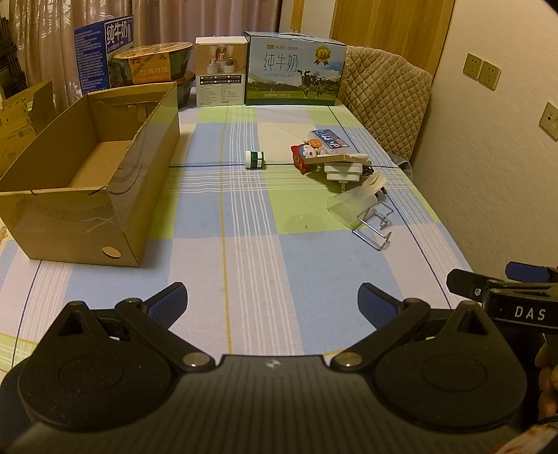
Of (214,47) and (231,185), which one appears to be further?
(214,47)

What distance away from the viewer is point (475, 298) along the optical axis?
0.143 metres

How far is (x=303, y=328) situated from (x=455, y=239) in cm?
90.3

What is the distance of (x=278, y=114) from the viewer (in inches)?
24.99

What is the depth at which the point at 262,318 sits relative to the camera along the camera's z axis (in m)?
0.272

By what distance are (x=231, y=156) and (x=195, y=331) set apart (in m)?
0.336

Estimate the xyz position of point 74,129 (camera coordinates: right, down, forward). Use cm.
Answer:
(-39.0, -17.9, 37.7)

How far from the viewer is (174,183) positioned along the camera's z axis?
0.416m

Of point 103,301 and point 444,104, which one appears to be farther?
point 444,104

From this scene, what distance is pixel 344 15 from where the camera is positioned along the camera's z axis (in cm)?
62.6

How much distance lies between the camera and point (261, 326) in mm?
265

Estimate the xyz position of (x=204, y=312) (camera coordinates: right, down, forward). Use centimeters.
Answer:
(-7.6, 10.1, 26.8)

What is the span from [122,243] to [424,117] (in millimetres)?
1166

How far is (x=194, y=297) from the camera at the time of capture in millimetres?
280

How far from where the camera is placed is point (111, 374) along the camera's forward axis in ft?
0.151

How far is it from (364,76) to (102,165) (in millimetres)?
816

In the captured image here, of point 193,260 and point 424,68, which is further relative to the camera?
point 424,68

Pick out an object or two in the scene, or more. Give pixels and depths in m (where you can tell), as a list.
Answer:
- small green-and-white roll [254,159]: 0.451 m
- bent wire holder [375,227]
- clear plastic cup [345,206]
